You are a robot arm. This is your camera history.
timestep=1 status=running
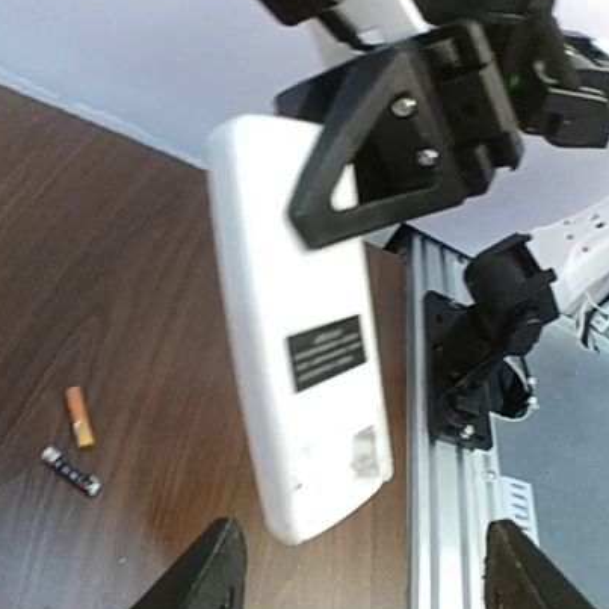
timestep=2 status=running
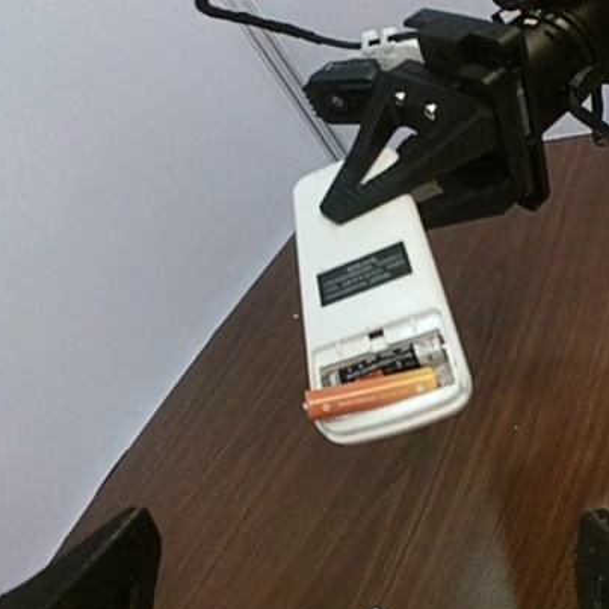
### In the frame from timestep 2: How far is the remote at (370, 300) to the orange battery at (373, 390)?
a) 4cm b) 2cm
a

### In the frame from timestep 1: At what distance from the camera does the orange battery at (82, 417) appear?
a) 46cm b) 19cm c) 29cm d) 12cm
c

